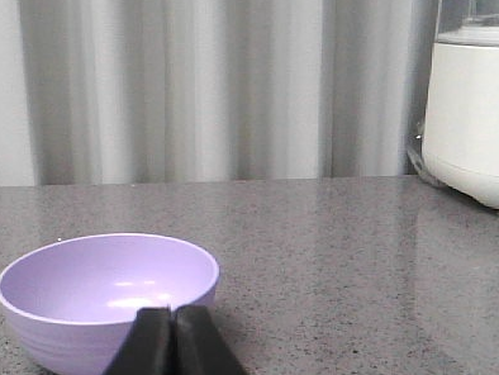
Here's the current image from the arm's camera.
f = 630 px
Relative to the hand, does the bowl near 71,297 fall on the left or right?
Left, as far as I can tell.
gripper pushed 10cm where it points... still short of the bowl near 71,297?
yep
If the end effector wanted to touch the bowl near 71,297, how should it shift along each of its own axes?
Shift 6.5cm left, 14.3cm down and 26.6cm forward.
